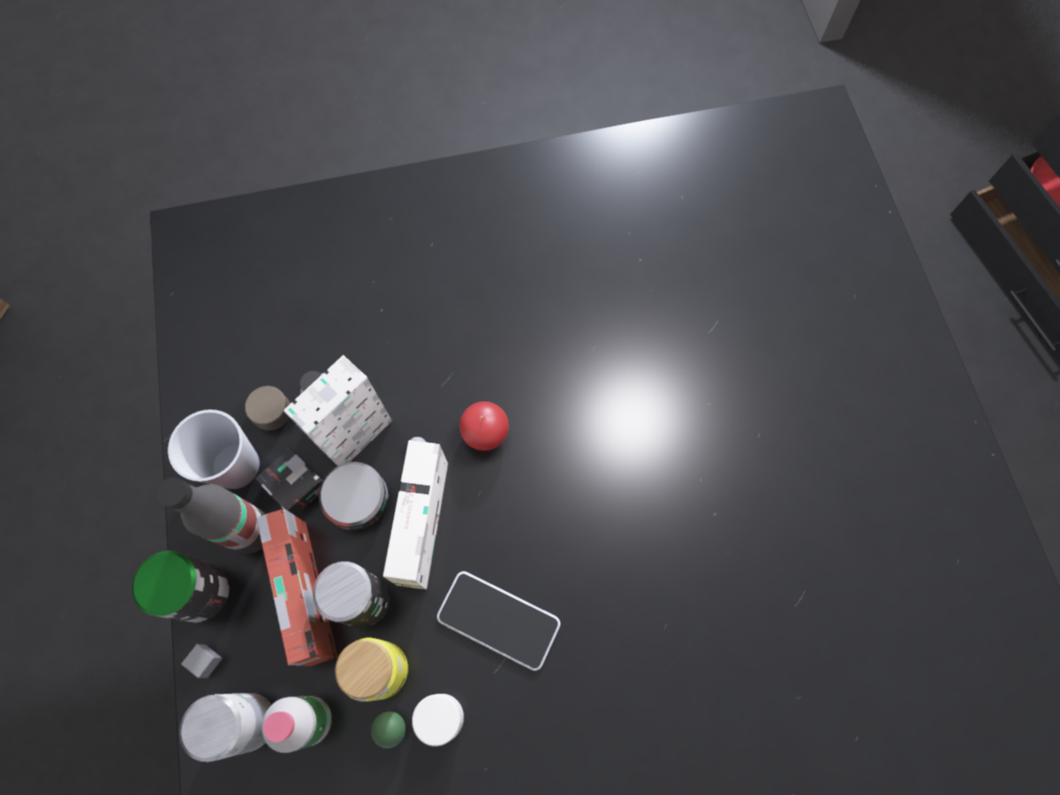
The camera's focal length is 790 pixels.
Give the depth of the point at (241, 557) relative to the camera.
[1] 3665 mm
[2] 1934 mm
[3] 6947 mm
[4] 1020 mm
Answer: [4] 1020 mm
Estimate the distance between the camera and the bottle seen at (296, 723).
[1] 141 mm
[2] 470 mm
[3] 859 mm
[4] 258 mm
Answer: [3] 859 mm
From the camera, how far is the box seen at (340, 412)?
[1] 634 mm
[2] 932 mm
[3] 1372 mm
[4] 2018 mm
Answer: [2] 932 mm
Find the distance between the cylinder seen at (267, 407) and the camera.
[1] 595 mm
[2] 1886 mm
[3] 334 mm
[4] 1059 mm
Answer: [4] 1059 mm
Compute the norm of the vector from the cylinder seen at (267, 407) to the box seen at (340, 412).
[1] 181 mm
[2] 261 mm
[3] 126 mm
[4] 375 mm
Answer: [1] 181 mm
Work out how far the point at (215, 471) is from the camera's viewpoint.
[1] 1056 mm
[2] 1678 mm
[3] 2666 mm
[4] 4236 mm
Answer: [1] 1056 mm
